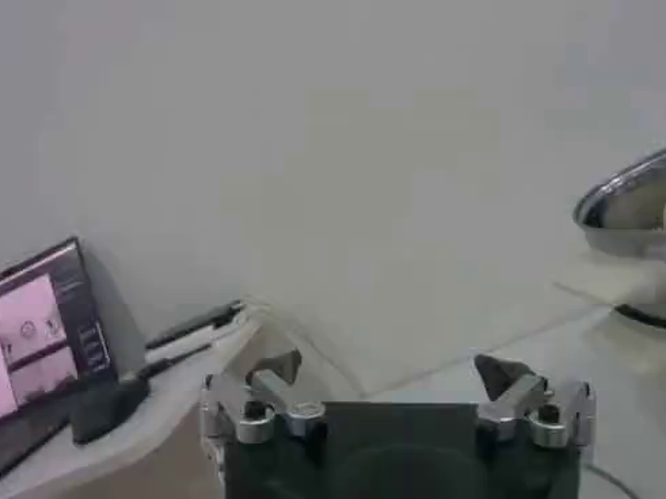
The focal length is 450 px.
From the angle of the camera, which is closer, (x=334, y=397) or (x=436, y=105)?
(x=436, y=105)

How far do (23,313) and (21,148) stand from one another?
0.937 ft

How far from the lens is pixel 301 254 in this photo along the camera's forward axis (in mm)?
735

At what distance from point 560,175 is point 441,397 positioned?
36.4 cm

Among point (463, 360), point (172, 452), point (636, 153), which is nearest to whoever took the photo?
point (172, 452)

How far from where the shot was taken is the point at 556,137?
23.78 inches

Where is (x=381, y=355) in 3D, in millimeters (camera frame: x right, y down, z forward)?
(83, 179, 746)

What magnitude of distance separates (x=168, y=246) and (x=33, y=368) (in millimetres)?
320

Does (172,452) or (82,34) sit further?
(82,34)

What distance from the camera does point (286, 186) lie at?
0.71 m

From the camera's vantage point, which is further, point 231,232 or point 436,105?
point 231,232

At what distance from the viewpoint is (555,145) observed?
60.7 centimetres

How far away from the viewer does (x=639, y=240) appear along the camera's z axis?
0.28 m

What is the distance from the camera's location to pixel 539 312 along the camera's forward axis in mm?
668

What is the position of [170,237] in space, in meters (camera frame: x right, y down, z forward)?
(-0.274, -0.019, 0.781)

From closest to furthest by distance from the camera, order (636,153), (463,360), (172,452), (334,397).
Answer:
1. (172,452)
2. (636,153)
3. (463,360)
4. (334,397)

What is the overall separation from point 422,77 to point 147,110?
438 mm

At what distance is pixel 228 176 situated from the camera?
73.3cm

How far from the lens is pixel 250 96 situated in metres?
0.70

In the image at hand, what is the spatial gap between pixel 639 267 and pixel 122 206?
29.81 inches

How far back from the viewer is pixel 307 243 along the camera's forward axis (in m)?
0.73

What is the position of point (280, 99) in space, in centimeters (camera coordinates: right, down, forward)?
(-7.9, -22.7, 68.6)

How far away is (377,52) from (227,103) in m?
0.24
